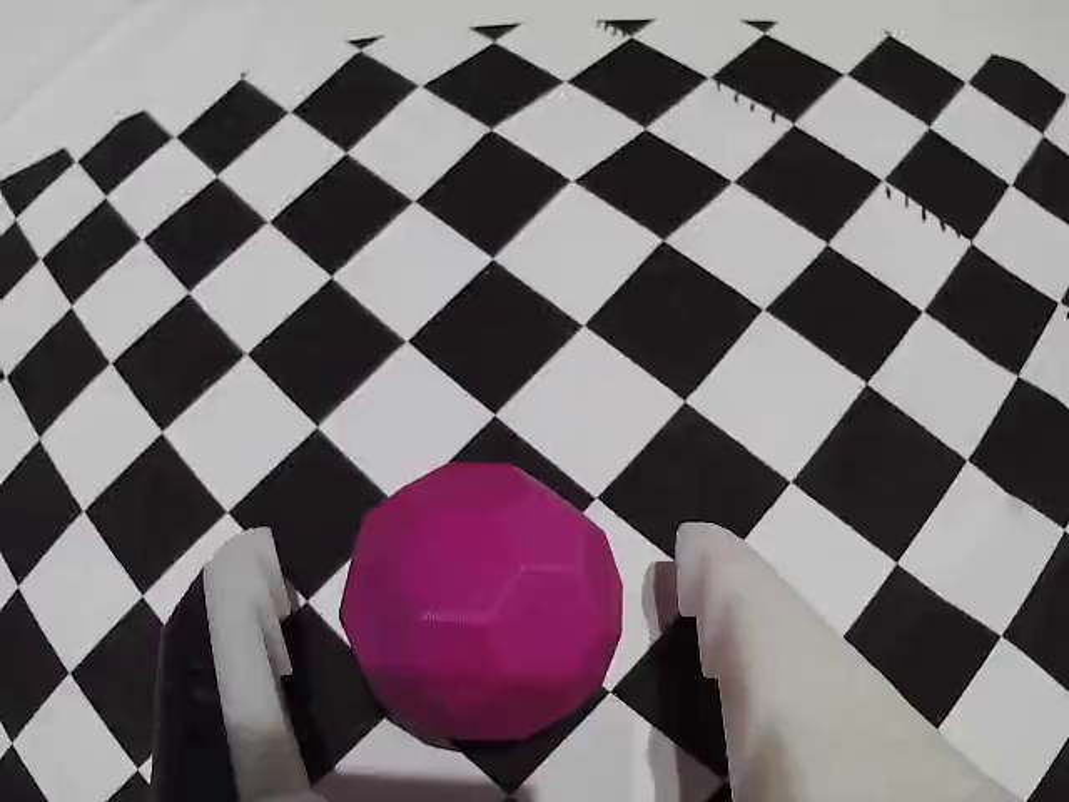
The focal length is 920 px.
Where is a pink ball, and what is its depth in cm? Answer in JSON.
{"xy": [485, 600], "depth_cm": 9.2}
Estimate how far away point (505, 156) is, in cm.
16.1
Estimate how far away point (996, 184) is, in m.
0.158
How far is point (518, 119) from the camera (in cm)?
16.6
